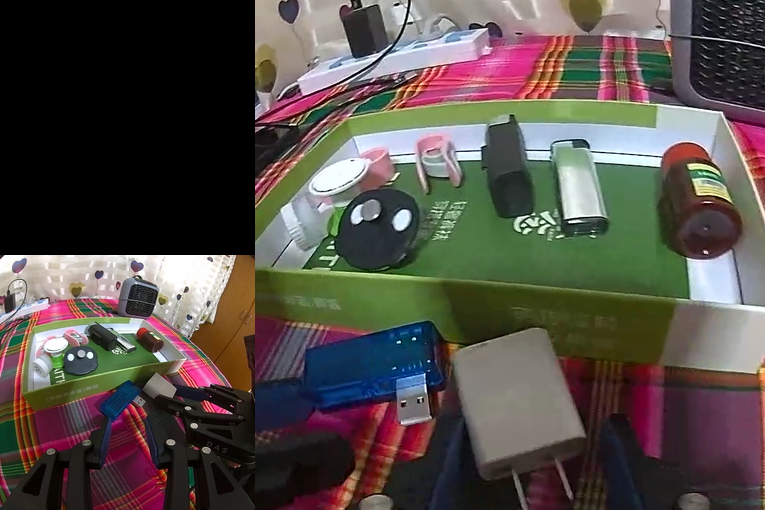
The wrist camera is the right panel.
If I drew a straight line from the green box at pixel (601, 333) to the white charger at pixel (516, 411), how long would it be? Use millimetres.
Straight line: 40 millimetres.

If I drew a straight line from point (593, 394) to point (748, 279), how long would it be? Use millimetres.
Straight line: 76 millimetres.

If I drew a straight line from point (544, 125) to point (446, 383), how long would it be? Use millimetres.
Straight line: 160 millimetres.

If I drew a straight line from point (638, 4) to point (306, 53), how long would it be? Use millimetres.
Straight line: 495 millimetres.

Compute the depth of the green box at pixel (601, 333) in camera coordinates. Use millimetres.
128 millimetres from the camera.

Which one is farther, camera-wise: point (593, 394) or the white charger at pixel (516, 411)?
It would be point (593, 394).

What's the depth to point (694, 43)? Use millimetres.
Roughly 240 millimetres from the viewpoint.

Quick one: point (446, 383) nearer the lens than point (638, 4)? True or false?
true

